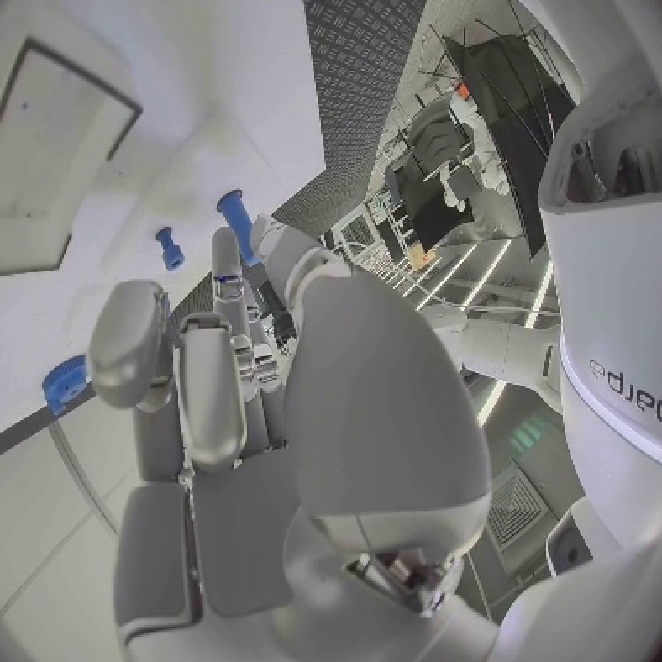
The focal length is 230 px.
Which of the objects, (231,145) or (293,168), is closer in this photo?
(231,145)

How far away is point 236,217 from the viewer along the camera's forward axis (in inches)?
5.39

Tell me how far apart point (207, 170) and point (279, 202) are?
12.5 centimetres

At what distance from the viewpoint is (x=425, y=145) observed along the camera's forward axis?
1.332 meters

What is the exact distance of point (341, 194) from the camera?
37.4 centimetres

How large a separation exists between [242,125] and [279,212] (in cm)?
15.8

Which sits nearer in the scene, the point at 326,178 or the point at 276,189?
the point at 276,189

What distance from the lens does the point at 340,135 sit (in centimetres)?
18.3

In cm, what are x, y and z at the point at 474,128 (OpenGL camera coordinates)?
(142.2, 150.1, -158.7)

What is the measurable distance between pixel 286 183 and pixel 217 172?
9.5 cm

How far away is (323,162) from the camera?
0.211m

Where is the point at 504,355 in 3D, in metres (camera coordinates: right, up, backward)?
(0.319, -0.040, -0.350)

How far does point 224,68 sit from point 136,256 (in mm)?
111

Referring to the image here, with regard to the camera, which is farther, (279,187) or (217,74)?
(279,187)

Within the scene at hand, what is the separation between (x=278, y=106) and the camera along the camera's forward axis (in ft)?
0.329

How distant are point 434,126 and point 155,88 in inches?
70.72

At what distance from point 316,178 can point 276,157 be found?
10.6 cm

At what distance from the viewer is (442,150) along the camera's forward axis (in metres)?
1.319

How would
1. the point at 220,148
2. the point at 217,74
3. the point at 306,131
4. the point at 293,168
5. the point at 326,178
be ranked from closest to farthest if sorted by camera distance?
1. the point at 217,74
2. the point at 220,148
3. the point at 306,131
4. the point at 293,168
5. the point at 326,178

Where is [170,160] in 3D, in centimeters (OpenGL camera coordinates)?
(-7.4, 6.3, -7.6)

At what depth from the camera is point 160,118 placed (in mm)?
56

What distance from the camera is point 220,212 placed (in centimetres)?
15.2

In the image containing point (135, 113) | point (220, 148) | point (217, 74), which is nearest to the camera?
point (135, 113)
